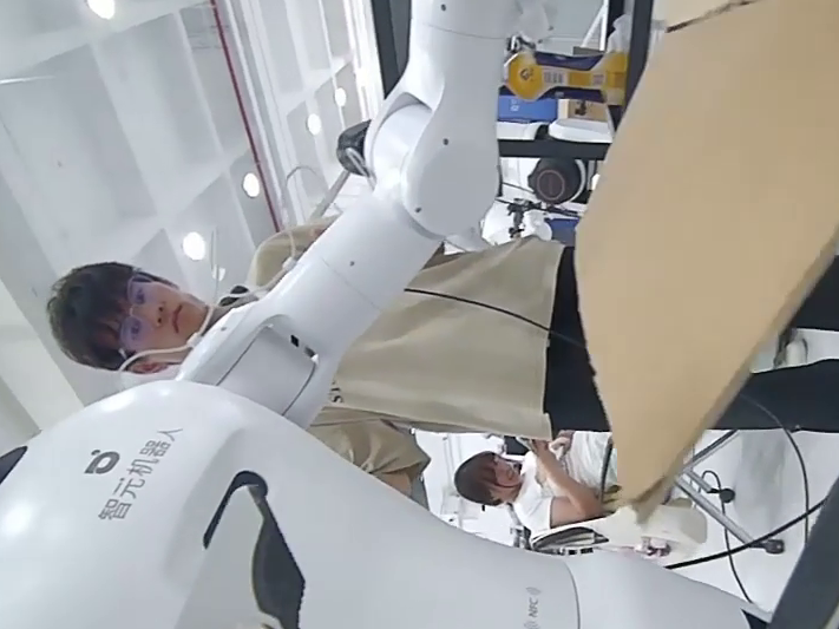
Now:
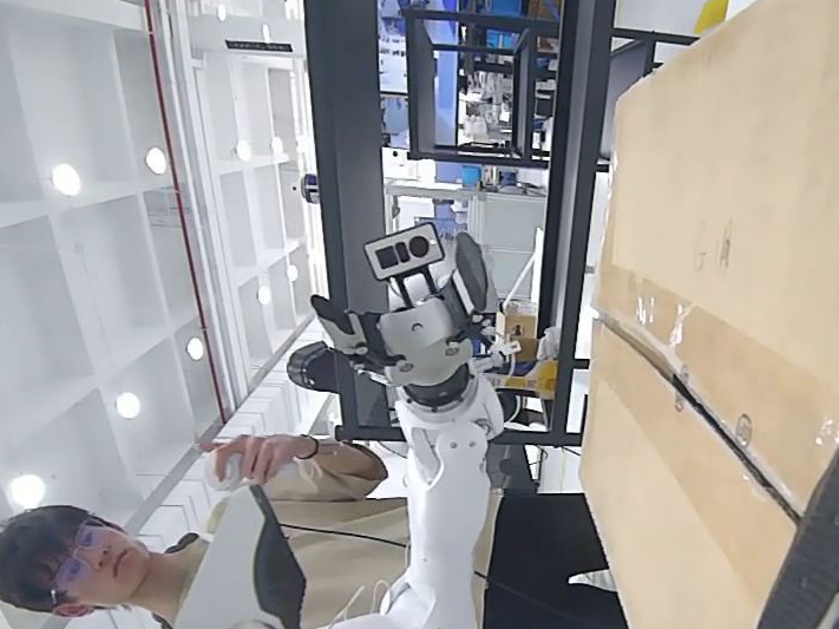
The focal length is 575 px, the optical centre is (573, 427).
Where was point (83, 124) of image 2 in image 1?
out of view
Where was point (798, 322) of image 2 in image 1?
out of view
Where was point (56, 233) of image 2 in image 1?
[99, 63]
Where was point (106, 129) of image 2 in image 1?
out of view
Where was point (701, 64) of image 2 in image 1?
out of view
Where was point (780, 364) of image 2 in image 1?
out of view
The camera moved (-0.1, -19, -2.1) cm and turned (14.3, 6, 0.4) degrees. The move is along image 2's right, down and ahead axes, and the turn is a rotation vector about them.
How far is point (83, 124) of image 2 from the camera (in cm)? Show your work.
In image 1: out of view, so can't triangulate
Depth by eye ≈ 389.7 cm
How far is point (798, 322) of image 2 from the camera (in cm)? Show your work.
In image 1: out of view, so can't triangulate
Depth by eye ≈ 12.9 cm
